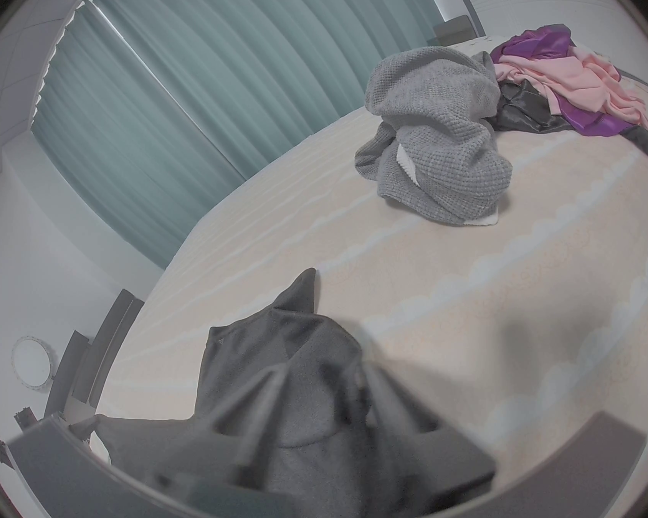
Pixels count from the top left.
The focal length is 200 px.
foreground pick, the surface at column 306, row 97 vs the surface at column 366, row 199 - The surface at column 366, row 199
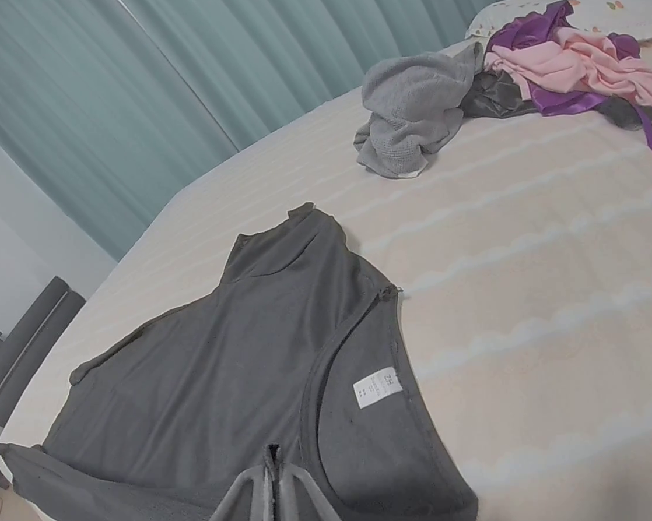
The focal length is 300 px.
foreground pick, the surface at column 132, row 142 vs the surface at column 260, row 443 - The surface at column 260, row 443
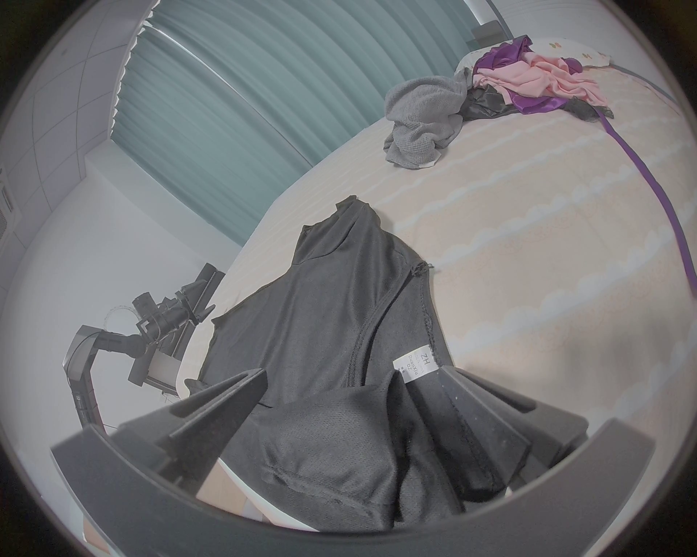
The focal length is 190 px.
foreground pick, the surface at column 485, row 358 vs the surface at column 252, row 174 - The surface at column 485, row 358
